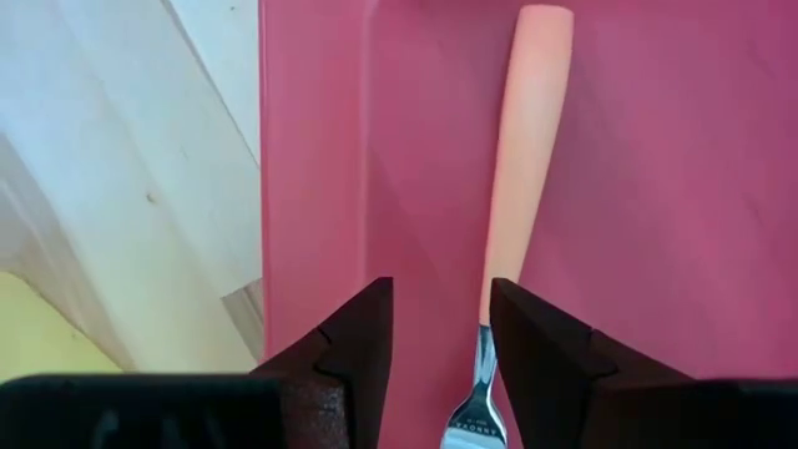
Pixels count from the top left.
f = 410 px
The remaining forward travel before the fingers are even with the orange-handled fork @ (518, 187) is 1.3 inches.
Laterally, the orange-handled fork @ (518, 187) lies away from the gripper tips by 1.0 inches right.
